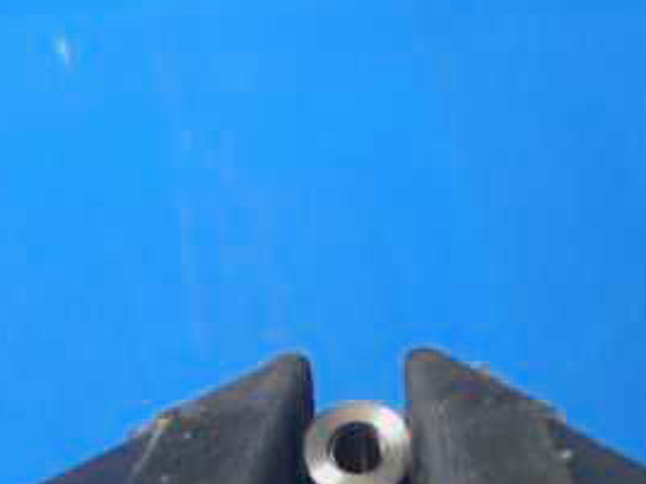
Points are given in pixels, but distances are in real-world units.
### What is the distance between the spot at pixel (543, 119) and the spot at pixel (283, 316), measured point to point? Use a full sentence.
The straight-line distance between the spot at pixel (543, 119) and the spot at pixel (283, 316) is 7.1 centimeters.

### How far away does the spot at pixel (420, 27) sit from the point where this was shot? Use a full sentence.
The camera sees the spot at pixel (420, 27) at a depth of 33.0 centimeters.

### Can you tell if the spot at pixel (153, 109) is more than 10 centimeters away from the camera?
Yep

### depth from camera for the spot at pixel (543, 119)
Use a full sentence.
In this image, the depth of the spot at pixel (543, 119) is roughly 31.8 centimeters.

